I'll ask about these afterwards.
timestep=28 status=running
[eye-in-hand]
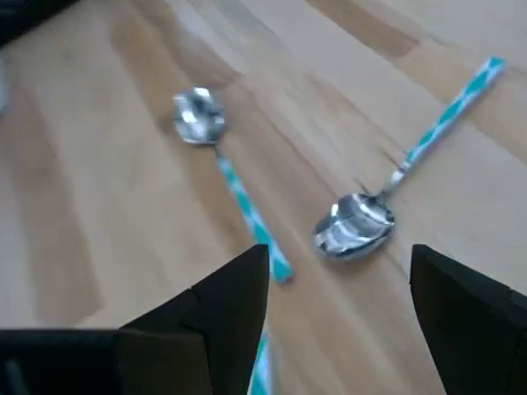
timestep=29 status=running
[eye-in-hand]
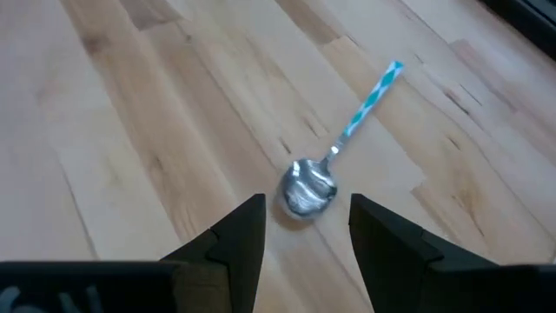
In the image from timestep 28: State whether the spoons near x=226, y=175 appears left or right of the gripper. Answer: Left
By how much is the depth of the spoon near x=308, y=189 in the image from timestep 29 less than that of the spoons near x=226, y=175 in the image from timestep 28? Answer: 70 millimeters
